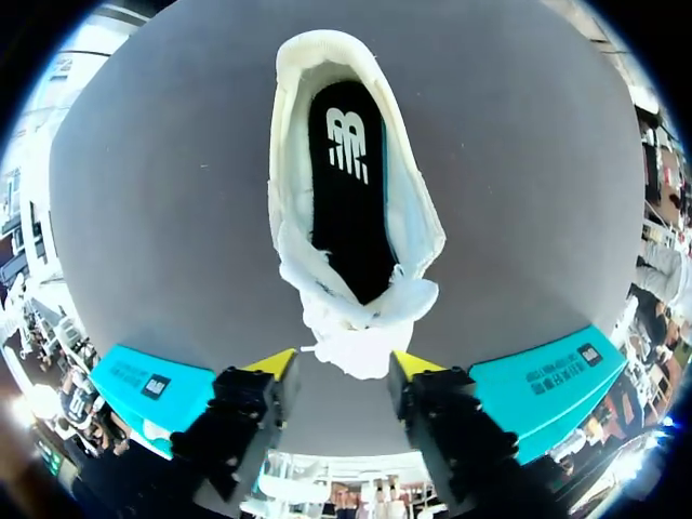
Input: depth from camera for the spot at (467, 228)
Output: 20.9 centimeters
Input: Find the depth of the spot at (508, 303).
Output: 23.9 centimeters
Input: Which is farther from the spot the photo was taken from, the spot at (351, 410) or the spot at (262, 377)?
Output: the spot at (351, 410)
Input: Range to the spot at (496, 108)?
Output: 15.7 centimeters
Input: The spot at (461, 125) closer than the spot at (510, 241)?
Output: yes
